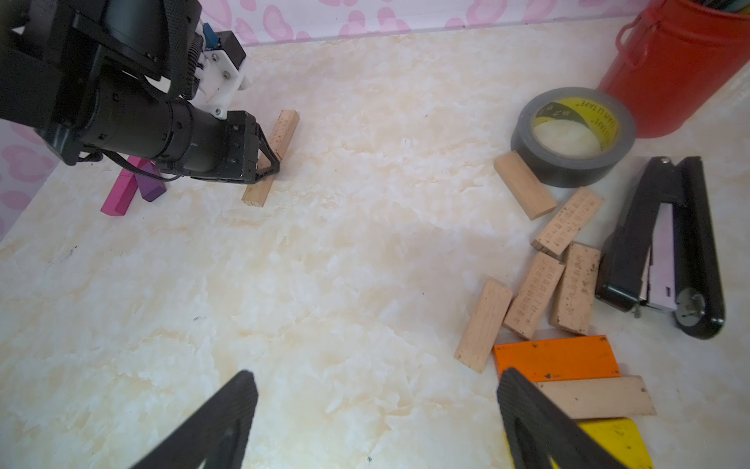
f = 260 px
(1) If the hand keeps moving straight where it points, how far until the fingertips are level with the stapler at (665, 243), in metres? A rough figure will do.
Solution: Approx. 0.14 metres
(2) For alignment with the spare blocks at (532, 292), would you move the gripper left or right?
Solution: Right
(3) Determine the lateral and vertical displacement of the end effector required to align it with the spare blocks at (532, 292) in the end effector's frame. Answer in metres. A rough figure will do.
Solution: Right by 0.15 metres, then down by 0.06 metres
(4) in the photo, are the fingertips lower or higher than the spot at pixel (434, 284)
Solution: Lower
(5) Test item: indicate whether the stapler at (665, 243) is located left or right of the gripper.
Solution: Right
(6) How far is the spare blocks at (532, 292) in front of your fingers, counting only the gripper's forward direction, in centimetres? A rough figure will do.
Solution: Approx. 13 centimetres
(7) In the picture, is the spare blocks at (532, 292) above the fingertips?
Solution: Yes
